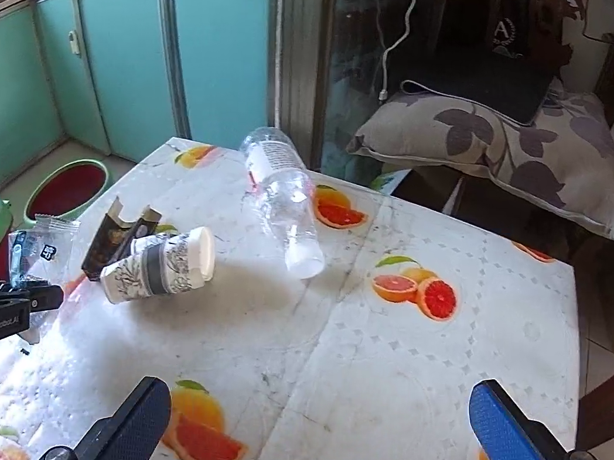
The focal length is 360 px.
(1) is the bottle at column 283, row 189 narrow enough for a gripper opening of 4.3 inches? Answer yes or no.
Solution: yes
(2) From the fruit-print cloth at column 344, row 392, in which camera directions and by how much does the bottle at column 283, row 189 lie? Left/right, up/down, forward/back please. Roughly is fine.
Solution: left: 2 inches / up: 6 inches / forward: 2 inches
